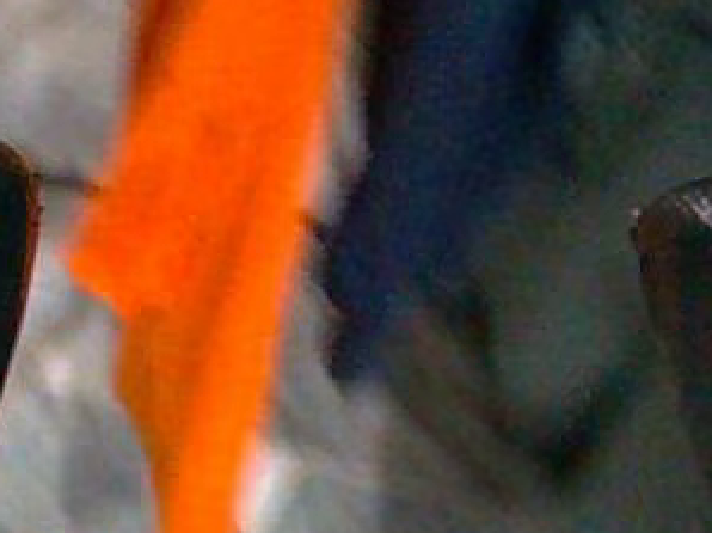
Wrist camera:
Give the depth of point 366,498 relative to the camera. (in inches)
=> Approximately 36.0 in.
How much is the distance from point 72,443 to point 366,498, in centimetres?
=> That's roughly 27.0 cm.
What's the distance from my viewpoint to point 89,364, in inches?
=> It's 36.0 in away.
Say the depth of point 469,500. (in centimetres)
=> Roughly 94.4 cm from the viewpoint.
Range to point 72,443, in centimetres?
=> The camera is 86.1 cm from point 72,443.
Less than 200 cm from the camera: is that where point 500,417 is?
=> Yes
